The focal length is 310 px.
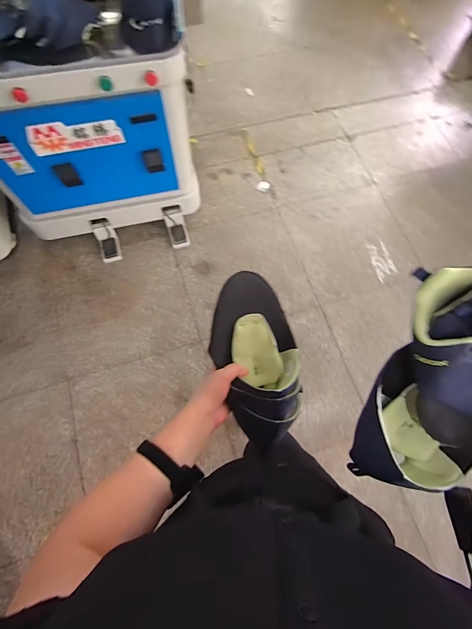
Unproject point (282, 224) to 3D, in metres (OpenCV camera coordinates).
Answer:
(0.252, -0.494, 1.715)

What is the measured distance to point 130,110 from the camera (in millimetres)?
1051

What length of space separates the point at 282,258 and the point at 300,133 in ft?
3.159

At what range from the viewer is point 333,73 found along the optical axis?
2.033 metres

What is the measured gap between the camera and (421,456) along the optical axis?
40.1 centimetres

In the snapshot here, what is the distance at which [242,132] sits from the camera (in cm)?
195.3

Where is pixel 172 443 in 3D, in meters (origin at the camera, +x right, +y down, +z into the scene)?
(-0.088, 0.179, 0.439)

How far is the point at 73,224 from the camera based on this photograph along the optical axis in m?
1.472

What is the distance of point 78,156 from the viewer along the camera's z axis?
1.162 metres

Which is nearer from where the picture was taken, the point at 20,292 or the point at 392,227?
the point at 20,292

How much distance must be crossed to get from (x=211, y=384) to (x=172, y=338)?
99.6cm

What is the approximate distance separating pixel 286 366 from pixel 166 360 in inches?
37.49

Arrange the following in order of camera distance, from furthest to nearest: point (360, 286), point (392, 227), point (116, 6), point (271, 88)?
point (271, 88)
point (392, 227)
point (360, 286)
point (116, 6)

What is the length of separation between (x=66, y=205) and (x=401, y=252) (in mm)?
1667

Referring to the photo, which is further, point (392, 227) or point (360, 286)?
point (392, 227)

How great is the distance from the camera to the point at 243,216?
5.592 feet

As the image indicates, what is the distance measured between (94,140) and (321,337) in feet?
3.976

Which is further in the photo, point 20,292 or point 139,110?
point 20,292

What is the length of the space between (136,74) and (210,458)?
53.77 inches

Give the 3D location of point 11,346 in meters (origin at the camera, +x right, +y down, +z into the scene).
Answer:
(-1.009, 0.144, 1.422)

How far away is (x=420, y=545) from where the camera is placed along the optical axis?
3.954 ft

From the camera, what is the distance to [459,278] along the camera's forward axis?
0.297 meters

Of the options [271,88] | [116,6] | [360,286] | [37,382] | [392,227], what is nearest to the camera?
[116,6]
